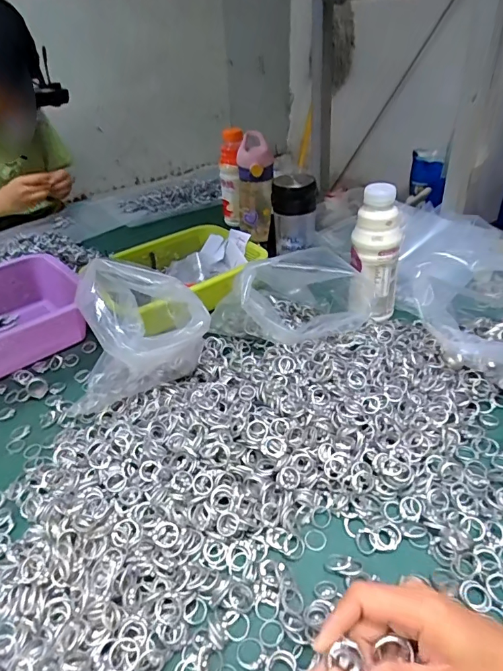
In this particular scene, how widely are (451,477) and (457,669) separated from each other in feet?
0.719

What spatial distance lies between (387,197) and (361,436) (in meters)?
0.317

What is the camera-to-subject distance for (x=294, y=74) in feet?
8.001

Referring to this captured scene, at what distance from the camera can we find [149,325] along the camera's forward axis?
63.4cm

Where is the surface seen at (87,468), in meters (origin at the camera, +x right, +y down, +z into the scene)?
(-0.166, 0.136, 0.459)

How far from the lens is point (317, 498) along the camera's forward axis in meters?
0.429

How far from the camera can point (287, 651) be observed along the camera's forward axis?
0.332 m

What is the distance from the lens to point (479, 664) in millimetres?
239

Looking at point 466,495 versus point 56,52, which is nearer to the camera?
point 466,495

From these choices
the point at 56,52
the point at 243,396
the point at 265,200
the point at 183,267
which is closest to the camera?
the point at 243,396

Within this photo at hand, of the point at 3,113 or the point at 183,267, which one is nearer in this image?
the point at 183,267

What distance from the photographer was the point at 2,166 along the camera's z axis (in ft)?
3.679

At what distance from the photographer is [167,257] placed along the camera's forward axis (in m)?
0.885

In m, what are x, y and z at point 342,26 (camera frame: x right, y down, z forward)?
(0.461, -1.564, 2.287)

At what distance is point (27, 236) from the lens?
963 millimetres

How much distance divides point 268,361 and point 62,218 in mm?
773

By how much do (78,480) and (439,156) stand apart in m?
2.120

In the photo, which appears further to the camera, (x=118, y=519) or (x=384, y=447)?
(x=384, y=447)

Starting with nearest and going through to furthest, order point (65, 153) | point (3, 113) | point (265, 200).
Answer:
1. point (265, 200)
2. point (3, 113)
3. point (65, 153)

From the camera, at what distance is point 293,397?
1.614 ft

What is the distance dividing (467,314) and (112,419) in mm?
520

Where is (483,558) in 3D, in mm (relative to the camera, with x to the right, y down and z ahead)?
(192, 184, 374)

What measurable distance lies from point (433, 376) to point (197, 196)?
0.832m
